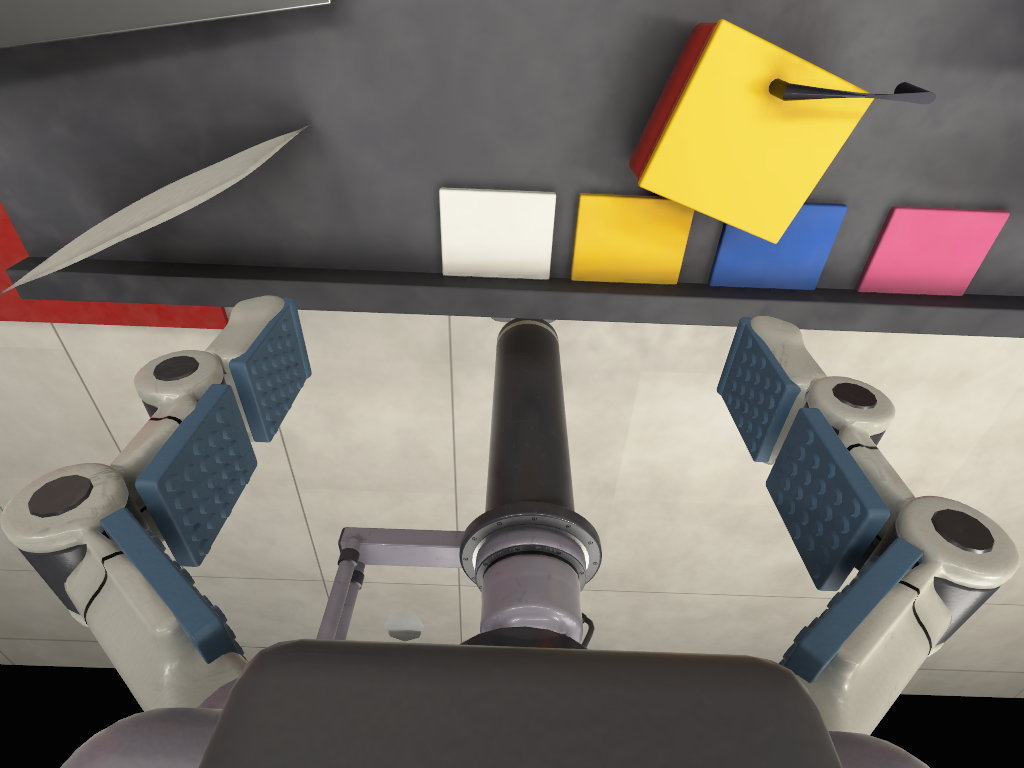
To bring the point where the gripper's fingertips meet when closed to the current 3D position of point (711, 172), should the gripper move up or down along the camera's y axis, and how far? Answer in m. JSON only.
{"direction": "up", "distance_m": 0.142}

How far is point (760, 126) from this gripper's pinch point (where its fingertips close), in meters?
0.338

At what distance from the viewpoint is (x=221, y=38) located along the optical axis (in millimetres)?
411

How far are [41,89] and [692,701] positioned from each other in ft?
1.991

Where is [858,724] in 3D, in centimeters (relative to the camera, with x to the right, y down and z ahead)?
(4.2, 4.1, 6.7)

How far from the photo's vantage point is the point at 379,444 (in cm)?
177.9

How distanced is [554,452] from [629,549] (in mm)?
1502

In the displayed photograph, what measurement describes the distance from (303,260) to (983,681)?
360.9 cm

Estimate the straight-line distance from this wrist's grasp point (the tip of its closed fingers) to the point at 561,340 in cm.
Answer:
140.2

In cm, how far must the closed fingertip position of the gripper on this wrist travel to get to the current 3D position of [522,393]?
68.4

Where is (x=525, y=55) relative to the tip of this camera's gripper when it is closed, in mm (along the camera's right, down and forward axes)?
(9, -236, 274)

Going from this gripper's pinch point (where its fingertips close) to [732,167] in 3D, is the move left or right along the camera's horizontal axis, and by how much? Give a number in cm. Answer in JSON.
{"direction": "right", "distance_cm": 15.7}

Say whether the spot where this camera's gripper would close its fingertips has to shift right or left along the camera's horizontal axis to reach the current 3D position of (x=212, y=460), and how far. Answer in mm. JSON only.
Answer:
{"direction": "left", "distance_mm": 55}

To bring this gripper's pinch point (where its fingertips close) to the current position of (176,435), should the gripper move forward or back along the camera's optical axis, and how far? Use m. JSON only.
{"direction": "back", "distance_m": 0.046}

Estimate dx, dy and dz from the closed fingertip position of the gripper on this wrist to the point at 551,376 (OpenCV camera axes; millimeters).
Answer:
(62, -2, 737)

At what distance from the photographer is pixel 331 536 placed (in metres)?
2.066

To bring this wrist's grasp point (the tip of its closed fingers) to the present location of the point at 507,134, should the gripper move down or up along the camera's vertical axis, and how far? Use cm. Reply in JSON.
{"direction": "up", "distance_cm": 19.2}

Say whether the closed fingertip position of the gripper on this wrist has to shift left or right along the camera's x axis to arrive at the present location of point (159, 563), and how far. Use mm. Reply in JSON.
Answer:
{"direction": "left", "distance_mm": 48}

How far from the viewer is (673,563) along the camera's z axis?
6.996 ft

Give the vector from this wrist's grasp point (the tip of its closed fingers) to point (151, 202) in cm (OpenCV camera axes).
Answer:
(-24.8, -11.4, 23.8)
